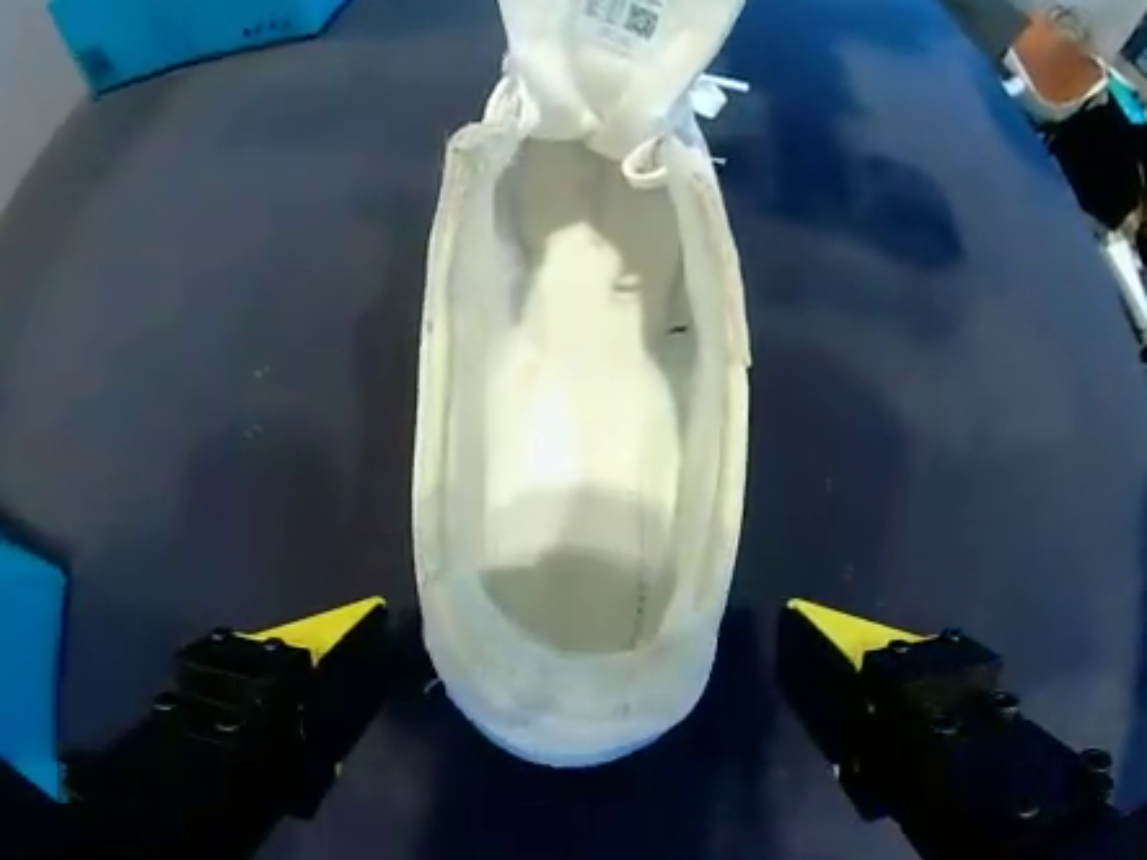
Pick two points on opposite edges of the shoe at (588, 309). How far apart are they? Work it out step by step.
Physical size ≈ 7.2 cm
Endpoints: (422, 301), (747, 318)
Size in the image = √((747 - 422)² + (318 - 301)²) = 325 px
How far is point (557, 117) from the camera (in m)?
0.15
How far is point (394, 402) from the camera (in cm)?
20.8
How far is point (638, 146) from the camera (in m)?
0.15
